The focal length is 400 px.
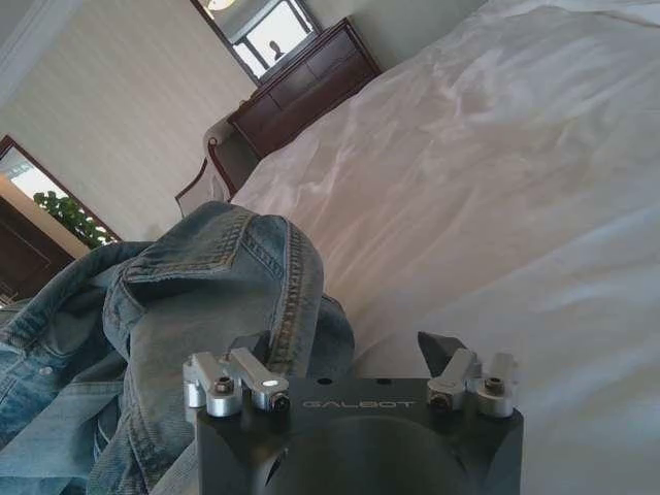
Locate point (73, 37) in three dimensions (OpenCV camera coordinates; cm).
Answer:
(-212.7, -180.3, 338.6)

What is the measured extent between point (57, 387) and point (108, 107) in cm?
398.3

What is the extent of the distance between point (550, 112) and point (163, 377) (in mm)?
503

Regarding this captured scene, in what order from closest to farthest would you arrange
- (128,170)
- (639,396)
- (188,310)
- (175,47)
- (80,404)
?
(639,396) < (188,310) < (80,404) < (175,47) < (128,170)

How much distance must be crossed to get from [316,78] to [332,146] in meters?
2.084

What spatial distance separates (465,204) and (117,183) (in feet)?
14.166

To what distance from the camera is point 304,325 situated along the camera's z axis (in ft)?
0.801

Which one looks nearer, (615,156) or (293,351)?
(293,351)

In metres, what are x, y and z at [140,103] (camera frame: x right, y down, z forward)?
(-1.668, -1.330, 3.632)

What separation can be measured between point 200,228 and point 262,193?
0.938 m

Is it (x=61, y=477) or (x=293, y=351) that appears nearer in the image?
(x=293, y=351)

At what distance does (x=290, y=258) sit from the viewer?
276 mm

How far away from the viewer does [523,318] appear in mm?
293

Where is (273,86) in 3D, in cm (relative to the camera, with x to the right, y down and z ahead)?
(-38.0, -122.0, 298.9)

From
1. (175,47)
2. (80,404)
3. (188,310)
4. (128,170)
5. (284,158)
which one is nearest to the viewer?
(188,310)

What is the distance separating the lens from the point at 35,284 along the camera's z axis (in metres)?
4.295

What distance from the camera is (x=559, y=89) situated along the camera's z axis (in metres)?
0.501

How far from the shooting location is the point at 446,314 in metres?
0.348

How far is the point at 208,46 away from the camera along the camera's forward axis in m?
3.329

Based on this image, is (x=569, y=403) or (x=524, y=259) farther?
(x=524, y=259)

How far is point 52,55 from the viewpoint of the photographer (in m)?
3.479

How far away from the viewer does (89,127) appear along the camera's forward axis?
3797 mm

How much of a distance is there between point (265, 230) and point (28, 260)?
16.862 feet
